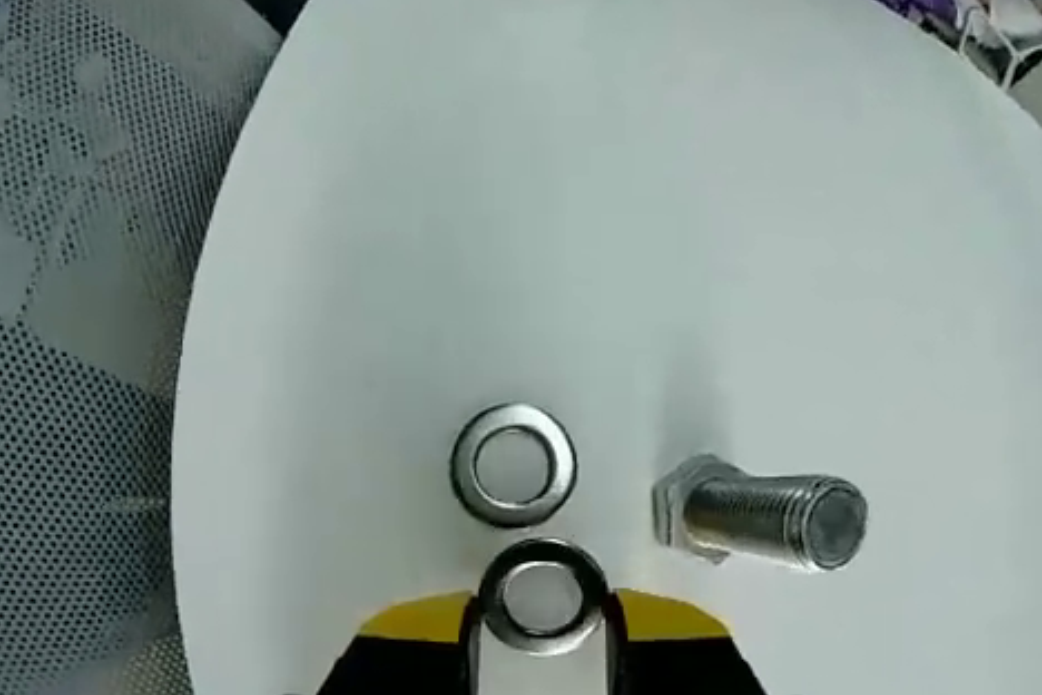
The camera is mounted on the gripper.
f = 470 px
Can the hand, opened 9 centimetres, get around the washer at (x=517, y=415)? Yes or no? Yes
